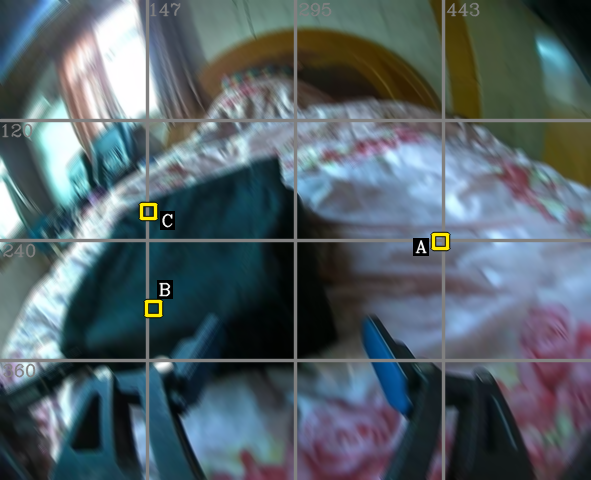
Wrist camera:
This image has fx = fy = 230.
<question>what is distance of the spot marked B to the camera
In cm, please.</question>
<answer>14.1 cm</answer>
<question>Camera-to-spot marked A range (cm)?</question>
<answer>16.8 cm</answer>
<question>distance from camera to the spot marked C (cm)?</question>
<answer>25.7 cm</answer>
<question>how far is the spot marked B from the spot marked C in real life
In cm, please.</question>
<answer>18.0 cm</answer>
